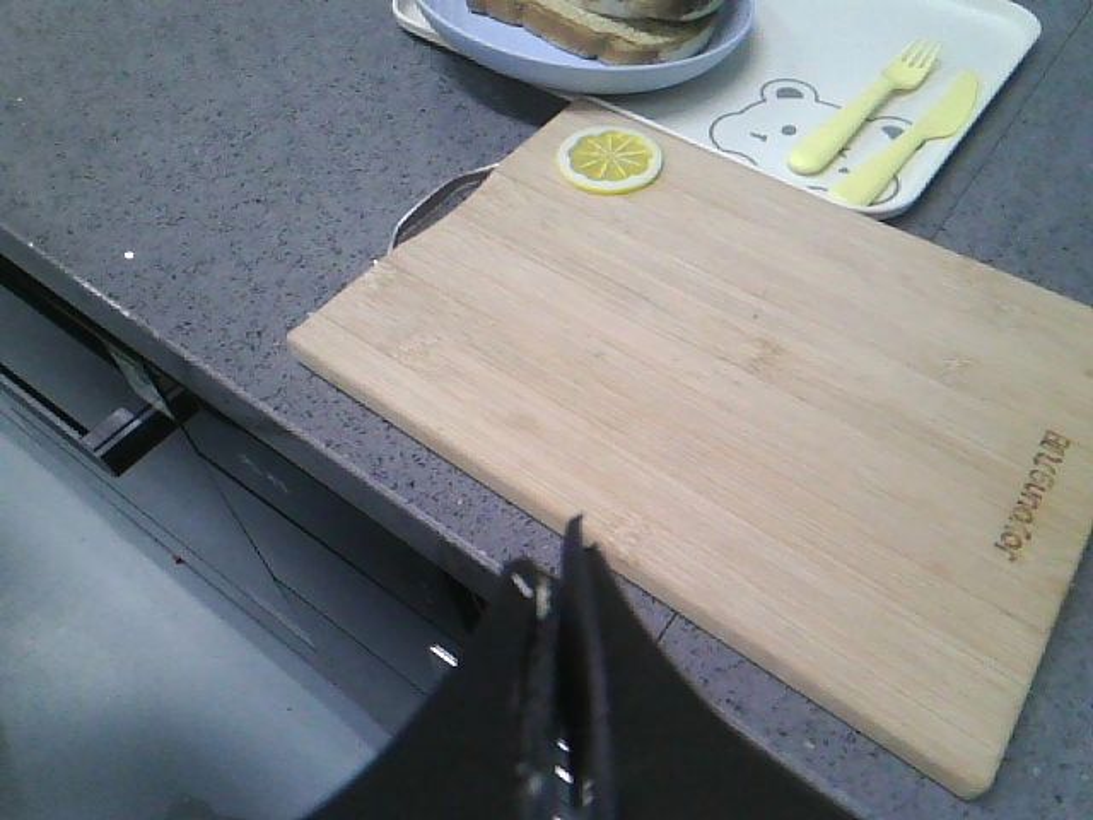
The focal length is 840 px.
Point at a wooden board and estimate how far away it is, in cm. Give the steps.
Pixel: (735, 412)
Edges: (473, 191), (1069, 580)
Size in pixels = sqrt((1069 - 473)^2 + (580 - 191)^2) = 712 px
Actual size: about 32.1 cm
Depth = focal length * actual size / size in pixels = 840 * 32.1 / 712 = 37.9 cm
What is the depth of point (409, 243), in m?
0.427
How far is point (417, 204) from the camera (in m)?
0.470
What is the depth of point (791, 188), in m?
0.450
